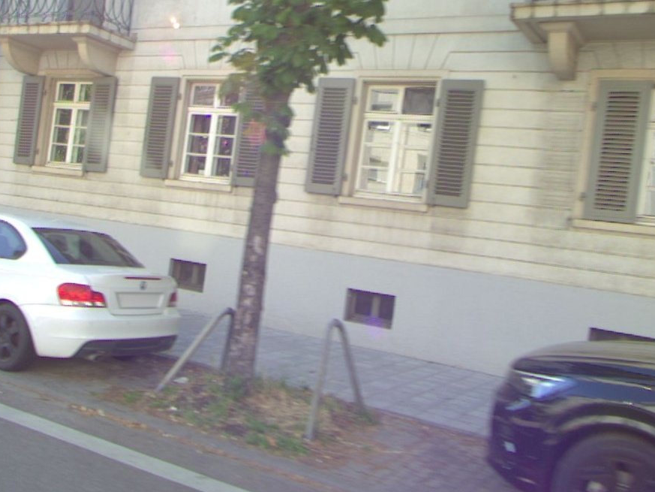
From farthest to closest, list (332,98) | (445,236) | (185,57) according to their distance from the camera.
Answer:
(185,57)
(332,98)
(445,236)

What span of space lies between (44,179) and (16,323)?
25.8 feet

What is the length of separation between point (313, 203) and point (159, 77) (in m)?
3.71

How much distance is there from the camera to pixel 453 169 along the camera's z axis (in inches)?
398

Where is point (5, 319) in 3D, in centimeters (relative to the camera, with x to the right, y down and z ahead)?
(-298, 66, 669)

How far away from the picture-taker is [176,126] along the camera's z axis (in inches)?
489

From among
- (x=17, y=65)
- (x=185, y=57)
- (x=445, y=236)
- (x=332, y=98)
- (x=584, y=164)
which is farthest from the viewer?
(x=17, y=65)

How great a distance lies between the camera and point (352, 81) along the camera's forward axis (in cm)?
1089

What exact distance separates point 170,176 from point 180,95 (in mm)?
1335

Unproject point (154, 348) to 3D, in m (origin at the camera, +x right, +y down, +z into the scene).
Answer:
(-1.67, 0.95, 7.02)

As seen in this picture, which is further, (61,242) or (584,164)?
(584,164)

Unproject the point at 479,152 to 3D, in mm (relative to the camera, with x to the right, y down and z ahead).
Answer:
(2021, -1208, 10056)

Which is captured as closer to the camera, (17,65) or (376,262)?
(376,262)

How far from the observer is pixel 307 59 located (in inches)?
236

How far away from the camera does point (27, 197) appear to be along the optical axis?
1401 centimetres

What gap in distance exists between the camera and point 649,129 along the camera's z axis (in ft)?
30.1

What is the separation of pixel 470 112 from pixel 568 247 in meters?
2.15

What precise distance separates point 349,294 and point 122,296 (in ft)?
15.2

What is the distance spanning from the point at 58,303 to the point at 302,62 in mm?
2970

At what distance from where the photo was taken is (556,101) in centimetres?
964

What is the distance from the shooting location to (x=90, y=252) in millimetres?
6990

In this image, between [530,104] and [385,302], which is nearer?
[530,104]

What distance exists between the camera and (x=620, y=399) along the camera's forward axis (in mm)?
4322
